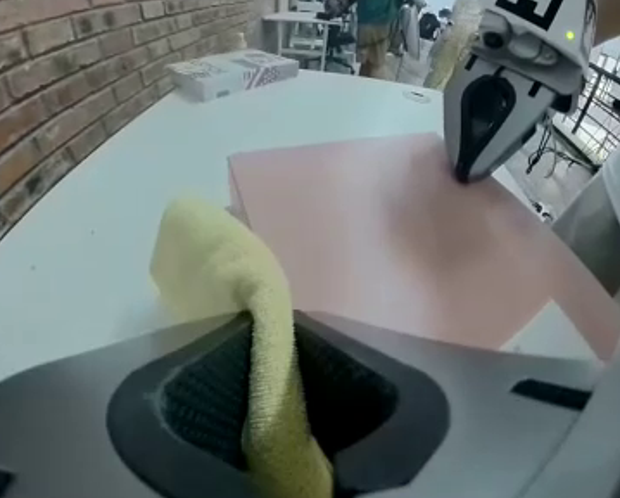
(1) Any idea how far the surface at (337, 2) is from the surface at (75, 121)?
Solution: It comes to 1709 mm.
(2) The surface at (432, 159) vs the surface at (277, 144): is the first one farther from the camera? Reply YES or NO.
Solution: NO
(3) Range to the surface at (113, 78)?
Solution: It's about 414 mm away.
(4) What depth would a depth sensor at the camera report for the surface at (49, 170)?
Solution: 333 mm, roughly.
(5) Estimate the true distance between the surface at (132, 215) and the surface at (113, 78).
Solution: About 501 mm, straight-line.
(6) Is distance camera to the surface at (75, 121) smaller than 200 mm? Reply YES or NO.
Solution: NO
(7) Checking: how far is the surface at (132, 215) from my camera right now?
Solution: That's 214 mm.
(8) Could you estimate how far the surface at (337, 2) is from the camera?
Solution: Close to 1204 mm.
